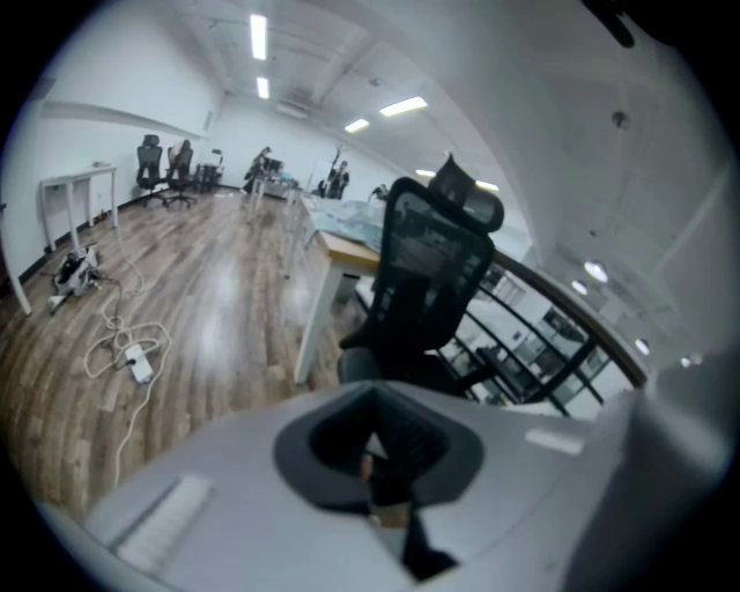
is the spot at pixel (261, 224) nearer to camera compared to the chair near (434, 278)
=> nope
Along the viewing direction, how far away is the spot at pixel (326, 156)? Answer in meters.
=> 4.14m
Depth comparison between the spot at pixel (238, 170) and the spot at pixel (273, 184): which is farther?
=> the spot at pixel (238, 170)
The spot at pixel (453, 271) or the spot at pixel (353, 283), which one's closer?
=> the spot at pixel (453, 271)
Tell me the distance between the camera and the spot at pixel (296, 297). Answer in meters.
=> 1.40m
